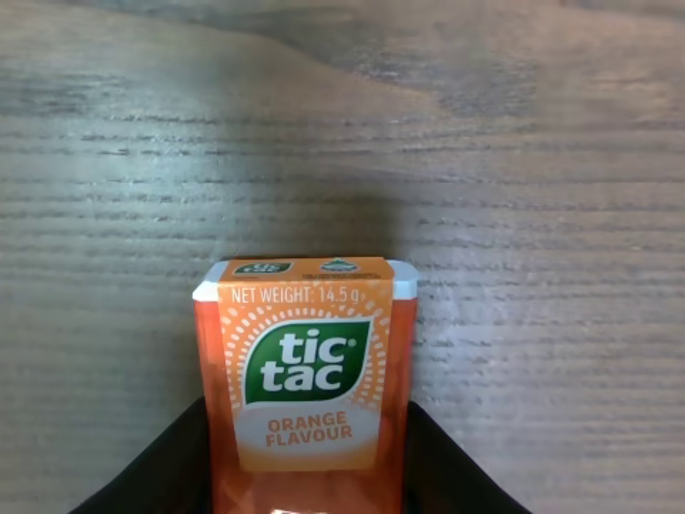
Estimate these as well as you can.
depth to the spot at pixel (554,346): 10.1 cm
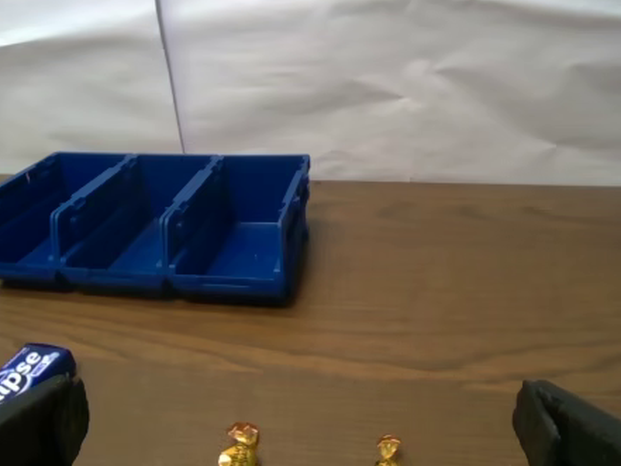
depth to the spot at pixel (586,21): 47.9 cm
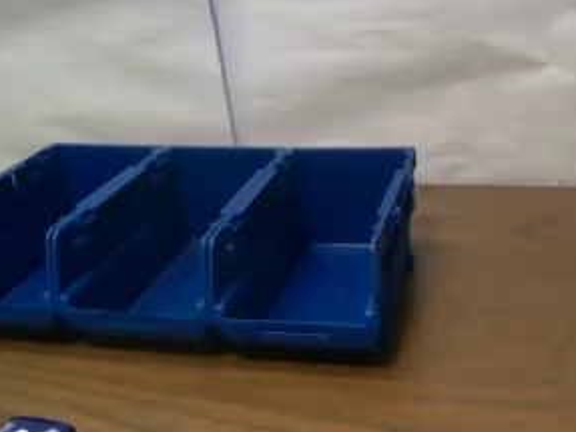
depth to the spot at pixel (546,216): 52.4 cm
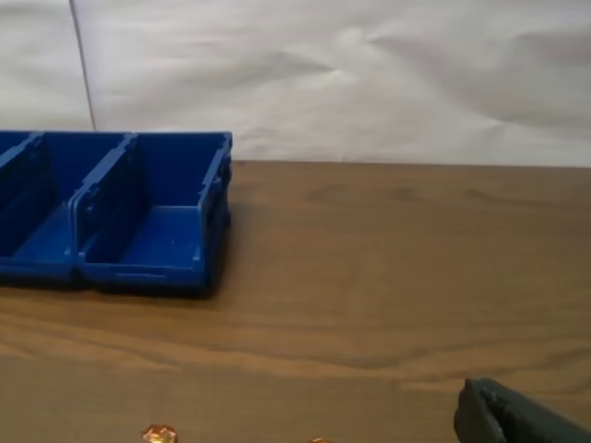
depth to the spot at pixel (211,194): 38.1 cm
